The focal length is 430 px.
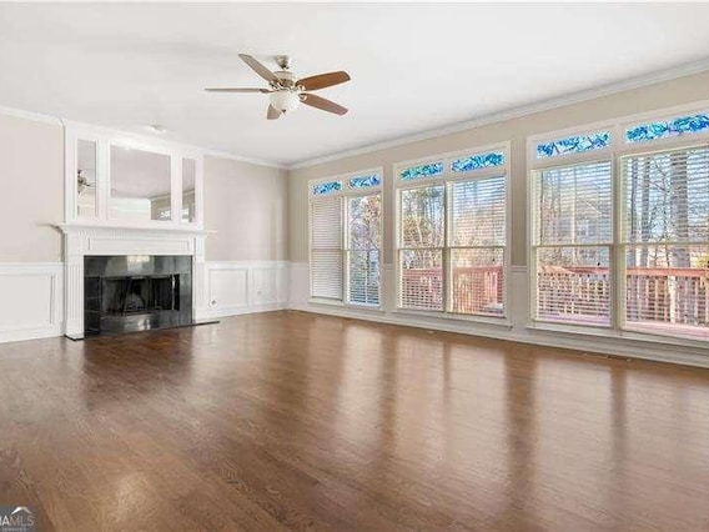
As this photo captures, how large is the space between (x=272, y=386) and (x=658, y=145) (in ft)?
14.6

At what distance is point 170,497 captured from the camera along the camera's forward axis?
1.88 meters

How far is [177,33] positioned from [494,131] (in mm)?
3924

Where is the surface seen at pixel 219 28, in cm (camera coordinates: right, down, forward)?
(-111, -195, 357)

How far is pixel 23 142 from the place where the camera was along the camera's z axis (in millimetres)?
5491

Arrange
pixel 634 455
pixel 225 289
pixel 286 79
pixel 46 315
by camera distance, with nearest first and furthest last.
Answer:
pixel 634 455, pixel 286 79, pixel 46 315, pixel 225 289

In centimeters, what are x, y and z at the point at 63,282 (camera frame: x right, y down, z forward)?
(-386, 22, 578)

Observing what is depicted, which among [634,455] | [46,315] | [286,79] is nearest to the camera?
[634,455]

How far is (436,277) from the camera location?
252 inches

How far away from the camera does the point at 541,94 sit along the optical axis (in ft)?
16.3

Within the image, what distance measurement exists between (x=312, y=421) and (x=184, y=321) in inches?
189

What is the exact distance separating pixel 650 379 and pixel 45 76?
646 centimetres

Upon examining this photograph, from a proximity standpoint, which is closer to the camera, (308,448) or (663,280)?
(308,448)

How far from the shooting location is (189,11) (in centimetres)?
333

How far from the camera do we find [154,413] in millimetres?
2893

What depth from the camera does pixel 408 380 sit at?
3.70 m

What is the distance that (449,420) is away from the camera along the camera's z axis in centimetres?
279

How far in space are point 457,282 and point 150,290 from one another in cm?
469

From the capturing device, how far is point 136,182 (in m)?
6.54

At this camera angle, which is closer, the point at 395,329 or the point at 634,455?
the point at 634,455

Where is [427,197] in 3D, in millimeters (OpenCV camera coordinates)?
(1100, -1021, 6521)

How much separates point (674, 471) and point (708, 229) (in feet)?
10.00

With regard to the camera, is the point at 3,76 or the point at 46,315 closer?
the point at 3,76
